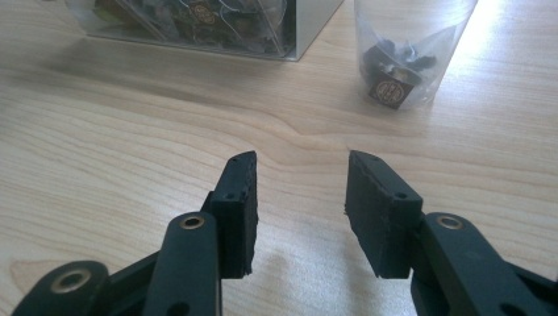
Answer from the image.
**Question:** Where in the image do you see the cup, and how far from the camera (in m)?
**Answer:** <407, 53>, 0.148 m

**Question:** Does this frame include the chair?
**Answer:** no

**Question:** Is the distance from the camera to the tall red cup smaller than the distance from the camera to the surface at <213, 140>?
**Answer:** not in the image

